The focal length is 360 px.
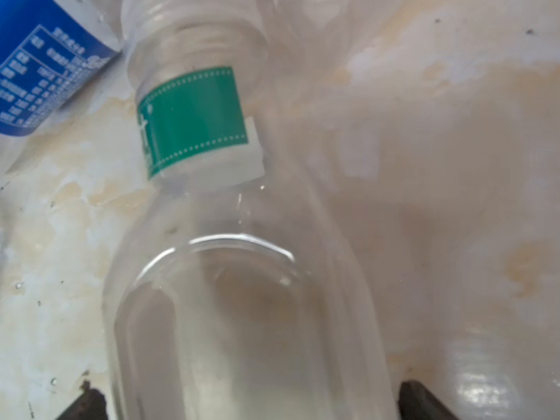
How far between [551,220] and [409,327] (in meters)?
0.05

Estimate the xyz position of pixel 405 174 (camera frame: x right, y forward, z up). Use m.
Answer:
(0.038, 0.114, 0.010)

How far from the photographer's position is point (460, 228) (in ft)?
0.37

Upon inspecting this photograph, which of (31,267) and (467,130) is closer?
(467,130)

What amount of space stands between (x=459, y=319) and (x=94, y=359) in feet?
0.43

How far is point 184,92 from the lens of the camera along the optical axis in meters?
0.08

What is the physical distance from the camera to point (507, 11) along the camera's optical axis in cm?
10.8

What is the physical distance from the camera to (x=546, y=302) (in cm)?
10.9

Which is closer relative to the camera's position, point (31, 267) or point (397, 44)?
point (397, 44)

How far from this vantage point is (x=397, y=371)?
117 millimetres

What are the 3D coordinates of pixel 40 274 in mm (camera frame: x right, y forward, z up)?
(-98, 140, -25)

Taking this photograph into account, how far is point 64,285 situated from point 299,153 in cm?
10.5

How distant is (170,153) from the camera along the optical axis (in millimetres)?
82

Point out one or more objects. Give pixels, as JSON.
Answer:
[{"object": "green neck band", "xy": [195, 118]}]

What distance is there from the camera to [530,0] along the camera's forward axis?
107 mm

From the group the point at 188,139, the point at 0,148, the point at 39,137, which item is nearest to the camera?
the point at 188,139

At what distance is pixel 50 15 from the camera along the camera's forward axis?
8.8 centimetres

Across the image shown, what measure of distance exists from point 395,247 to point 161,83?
0.08 metres
